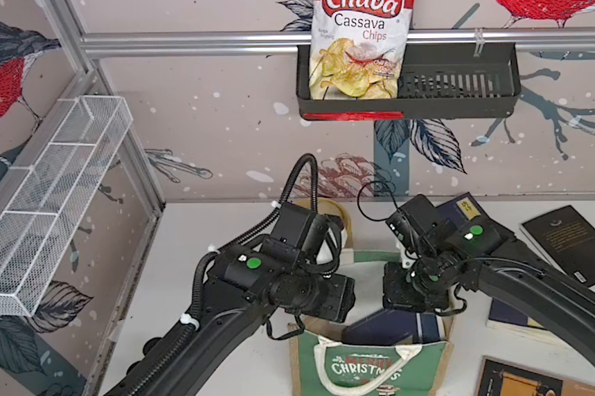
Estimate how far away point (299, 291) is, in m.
0.633
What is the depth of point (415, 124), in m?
1.135
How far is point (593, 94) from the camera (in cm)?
107.4
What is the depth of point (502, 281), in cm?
55.9
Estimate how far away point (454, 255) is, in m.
0.592
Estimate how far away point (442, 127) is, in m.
1.146
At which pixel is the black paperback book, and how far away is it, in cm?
(564, 229), 115.0 cm
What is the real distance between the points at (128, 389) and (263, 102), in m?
0.767
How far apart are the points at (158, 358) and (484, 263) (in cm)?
35.3
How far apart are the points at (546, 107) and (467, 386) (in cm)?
62.2
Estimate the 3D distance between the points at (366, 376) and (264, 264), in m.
0.368
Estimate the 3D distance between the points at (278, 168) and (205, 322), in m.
0.778
